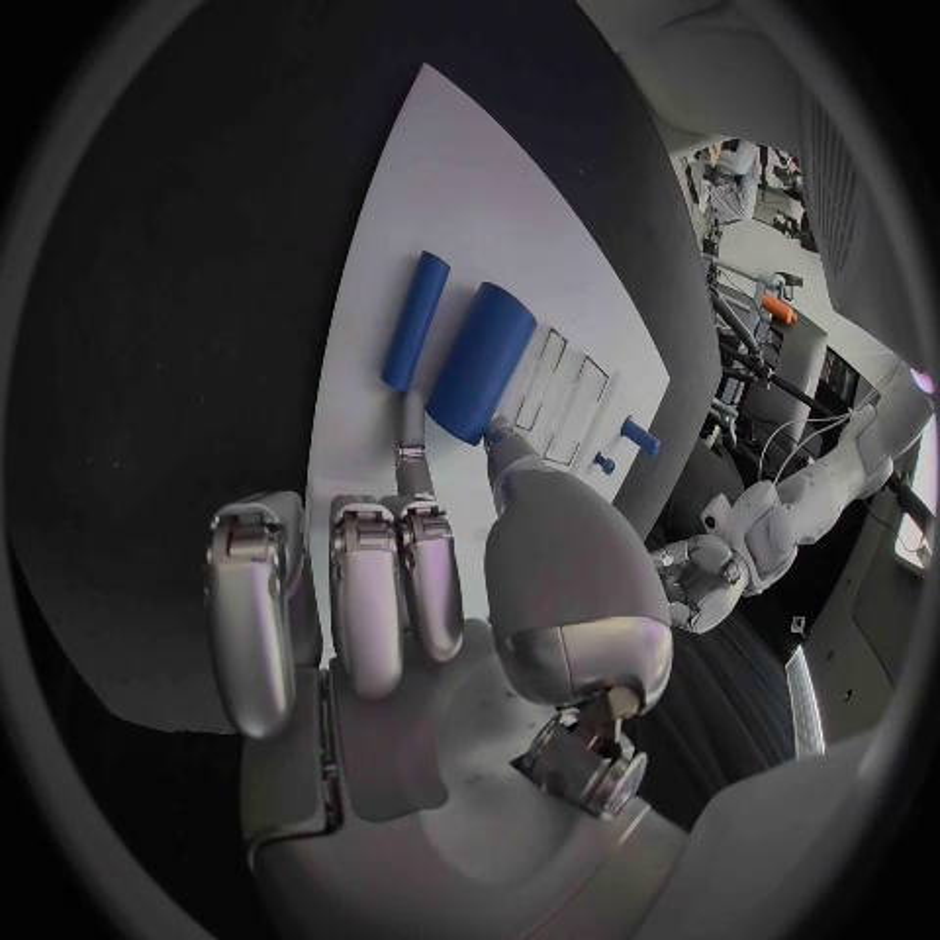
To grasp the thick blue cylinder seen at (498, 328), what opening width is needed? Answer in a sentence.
For the thick blue cylinder seen at (498, 328), the width is 3.0 cm.

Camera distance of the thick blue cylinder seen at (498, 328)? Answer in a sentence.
The camera sees the thick blue cylinder seen at (498, 328) at a depth of 11.0 cm.

